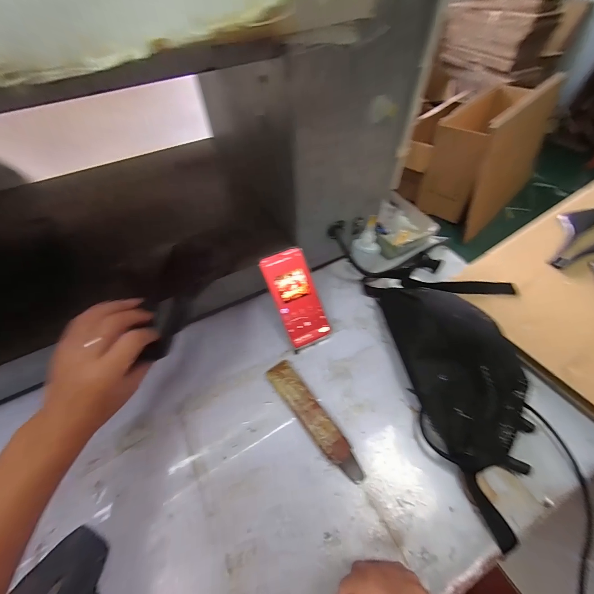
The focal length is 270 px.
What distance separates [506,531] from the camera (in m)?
0.31

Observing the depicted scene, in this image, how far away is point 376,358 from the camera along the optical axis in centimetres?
44.1

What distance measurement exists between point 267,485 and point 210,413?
0.13 m

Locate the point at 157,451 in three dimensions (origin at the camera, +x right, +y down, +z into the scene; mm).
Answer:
(-195, 215, 380)

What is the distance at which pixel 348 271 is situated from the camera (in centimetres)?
53.9

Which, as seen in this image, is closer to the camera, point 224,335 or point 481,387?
point 481,387

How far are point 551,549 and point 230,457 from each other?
68.6 centimetres

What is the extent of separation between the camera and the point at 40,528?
33.1cm

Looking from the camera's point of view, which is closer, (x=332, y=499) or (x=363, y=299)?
(x=332, y=499)

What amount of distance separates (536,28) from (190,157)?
2.53 meters

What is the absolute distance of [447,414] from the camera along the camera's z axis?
36.0 cm

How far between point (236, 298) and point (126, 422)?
0.785ft

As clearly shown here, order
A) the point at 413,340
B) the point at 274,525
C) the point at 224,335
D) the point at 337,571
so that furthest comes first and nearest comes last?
the point at 224,335 → the point at 413,340 → the point at 274,525 → the point at 337,571

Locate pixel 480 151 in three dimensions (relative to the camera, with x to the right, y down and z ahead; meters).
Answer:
(0.934, -0.741, 1.389)

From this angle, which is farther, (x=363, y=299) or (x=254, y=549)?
(x=363, y=299)

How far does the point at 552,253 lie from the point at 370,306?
374 millimetres

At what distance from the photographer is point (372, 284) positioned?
53.4 centimetres

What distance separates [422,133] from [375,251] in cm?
161.8

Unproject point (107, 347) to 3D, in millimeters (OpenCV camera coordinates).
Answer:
(-198, 53, 284)

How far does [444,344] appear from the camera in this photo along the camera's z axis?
14.70 inches

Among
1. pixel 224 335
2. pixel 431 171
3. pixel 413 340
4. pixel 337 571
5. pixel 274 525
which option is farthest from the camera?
pixel 431 171

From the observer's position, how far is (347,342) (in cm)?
46.3

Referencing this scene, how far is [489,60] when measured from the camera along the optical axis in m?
1.97
